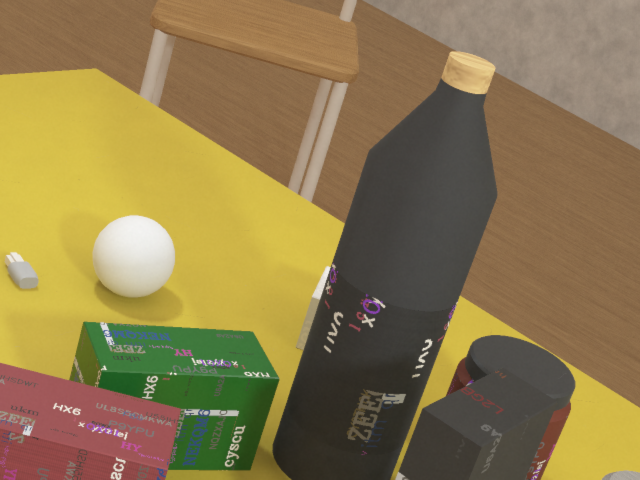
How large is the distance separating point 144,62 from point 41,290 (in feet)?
9.136

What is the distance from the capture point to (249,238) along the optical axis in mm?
1222

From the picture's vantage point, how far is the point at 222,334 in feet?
2.907

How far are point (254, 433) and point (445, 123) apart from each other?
24.9 cm

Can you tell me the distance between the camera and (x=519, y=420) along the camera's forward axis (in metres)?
0.696

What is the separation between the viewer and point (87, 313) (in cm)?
101.4

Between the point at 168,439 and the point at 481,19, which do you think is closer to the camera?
the point at 168,439

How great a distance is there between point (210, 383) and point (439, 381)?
0.296 metres

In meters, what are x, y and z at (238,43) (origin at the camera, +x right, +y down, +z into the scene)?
(-0.164, -0.396, 2.595)

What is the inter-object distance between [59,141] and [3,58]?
2.254m

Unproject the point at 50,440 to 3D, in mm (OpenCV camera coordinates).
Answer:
(-153, 114, 732)

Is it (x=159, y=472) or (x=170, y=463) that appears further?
(x=170, y=463)

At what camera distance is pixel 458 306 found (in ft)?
4.002

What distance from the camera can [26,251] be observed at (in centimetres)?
107.5

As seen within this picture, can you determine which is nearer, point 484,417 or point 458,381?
point 484,417

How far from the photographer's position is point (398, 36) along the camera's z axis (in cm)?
482.9

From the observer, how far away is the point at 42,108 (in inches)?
53.64

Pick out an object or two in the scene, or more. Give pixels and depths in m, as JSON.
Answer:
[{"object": "plug", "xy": [21, 271], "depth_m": 1.019}, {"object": "ball", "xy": [133, 256], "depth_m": 1.016}]
